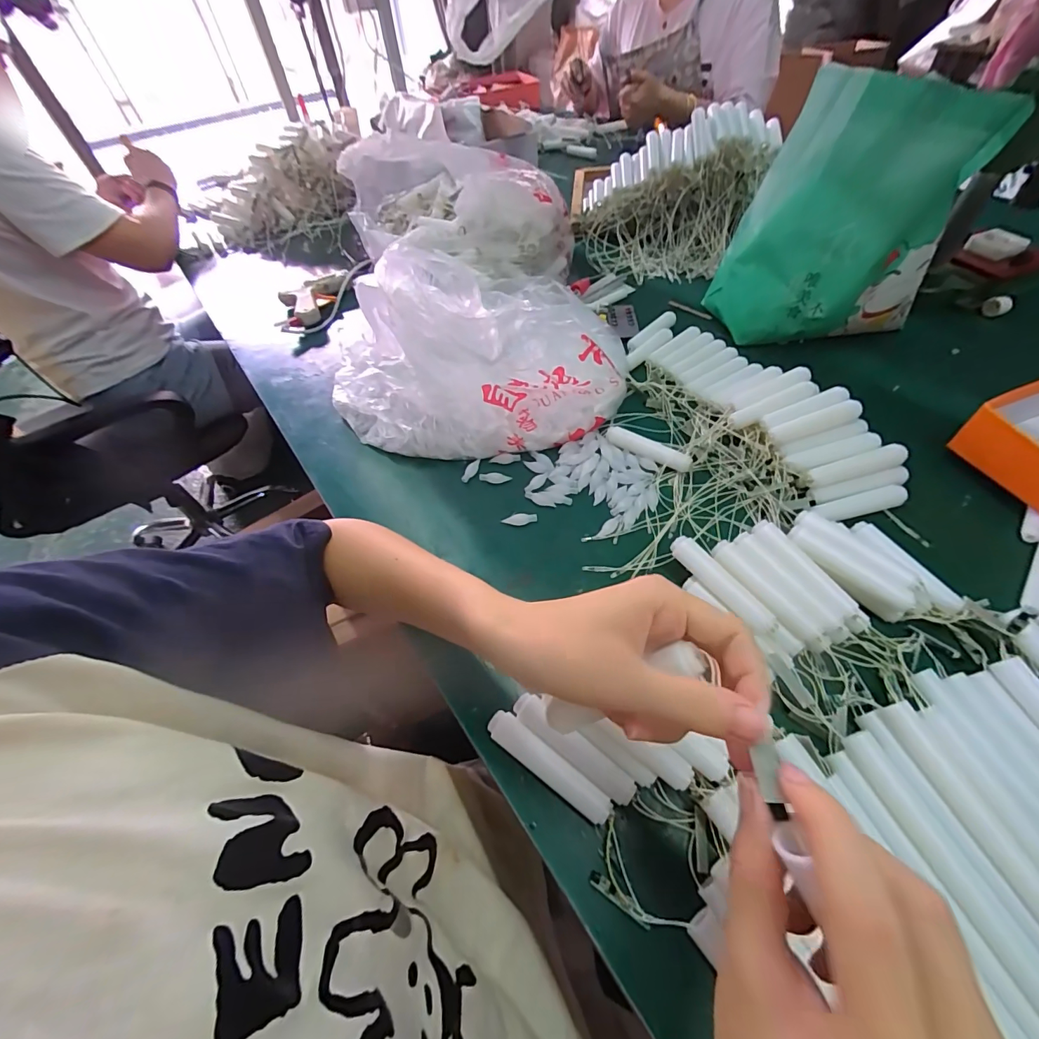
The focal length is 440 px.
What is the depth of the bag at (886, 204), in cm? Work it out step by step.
Edge pixels: (936, 78), (736, 343)
Actual span ≈ 36.6 cm
Span in pixels = √((936 - 736)² + (343 - 78)²) = 332 px
Distance = focal length · actual span / span in pixels = 440 · 36.6 / 332 = 48.5 cm
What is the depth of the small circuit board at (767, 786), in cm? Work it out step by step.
Edge pixels: (762, 742), (777, 823)
Actual span ≈ 2.8 cm
Span in pixels = √((777 - 762)² + (823 - 742)²) = 82 px
Distance = focal length · actual span / span in pixels = 440 · 2.8 / 82 = 15.0 cm
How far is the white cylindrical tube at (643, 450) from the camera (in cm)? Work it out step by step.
Edge pixels: (606, 432), (691, 466)
Actual span ≈ 9.5 cm
Span in pixels = √((691 - 606)² + (466 - 432)²) = 92 px
Distance = focal length · actual span / span in pixels = 440 · 9.5 / 92 = 45.4 cm
